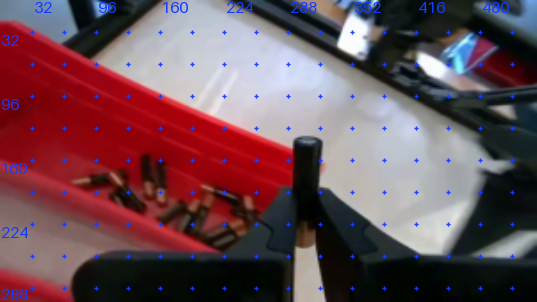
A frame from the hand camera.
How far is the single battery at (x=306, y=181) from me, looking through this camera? around 3.8 inches
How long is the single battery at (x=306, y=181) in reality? around 1.6 inches
